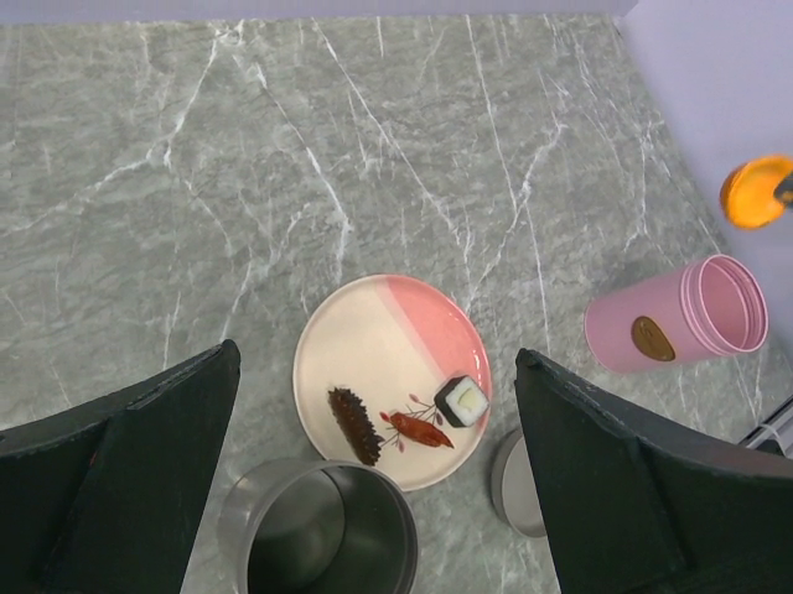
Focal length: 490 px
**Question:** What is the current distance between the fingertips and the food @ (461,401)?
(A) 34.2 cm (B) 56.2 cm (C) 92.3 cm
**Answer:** (A) 34.2 cm

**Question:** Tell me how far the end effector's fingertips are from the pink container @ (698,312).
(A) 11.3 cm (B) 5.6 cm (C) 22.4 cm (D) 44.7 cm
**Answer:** (D) 44.7 cm

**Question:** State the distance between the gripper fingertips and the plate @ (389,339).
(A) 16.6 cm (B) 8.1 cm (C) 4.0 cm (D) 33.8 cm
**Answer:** (D) 33.8 cm

